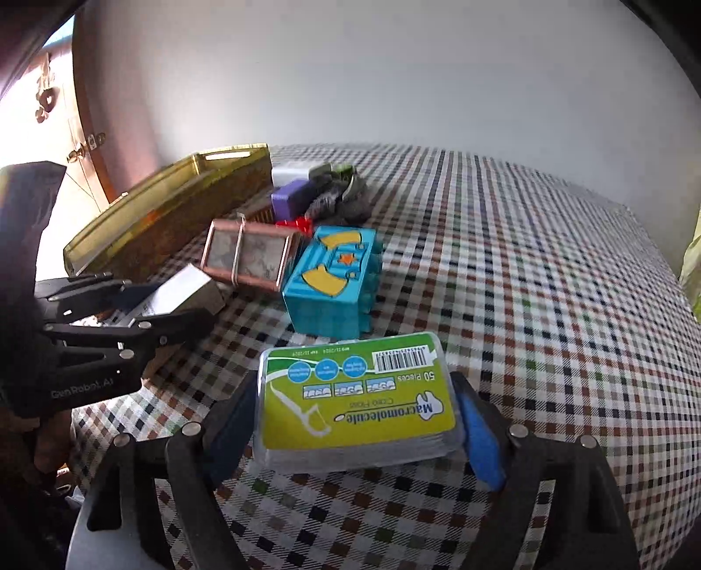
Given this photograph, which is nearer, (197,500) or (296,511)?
(197,500)

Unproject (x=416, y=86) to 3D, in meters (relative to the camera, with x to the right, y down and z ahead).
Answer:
(0.100, -0.351, 0.326)

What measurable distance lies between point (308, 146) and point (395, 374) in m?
0.500

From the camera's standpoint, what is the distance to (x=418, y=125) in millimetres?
377

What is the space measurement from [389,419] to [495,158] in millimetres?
462

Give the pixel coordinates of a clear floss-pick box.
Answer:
(357, 395)

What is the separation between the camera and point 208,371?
13.3 cm

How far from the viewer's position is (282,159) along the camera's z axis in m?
0.418

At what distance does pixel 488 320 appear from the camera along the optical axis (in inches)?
5.77

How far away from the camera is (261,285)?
15.8 centimetres

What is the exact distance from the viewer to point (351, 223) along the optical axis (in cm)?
22.2

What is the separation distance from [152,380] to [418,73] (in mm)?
505

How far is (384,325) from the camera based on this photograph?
5.88 inches

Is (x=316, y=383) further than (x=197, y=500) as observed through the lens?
Yes

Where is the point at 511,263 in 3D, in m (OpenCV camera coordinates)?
(0.120, -0.030, 0.182)

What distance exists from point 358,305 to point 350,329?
17 mm

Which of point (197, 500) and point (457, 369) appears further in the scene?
point (457, 369)

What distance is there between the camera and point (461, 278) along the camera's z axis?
173 millimetres
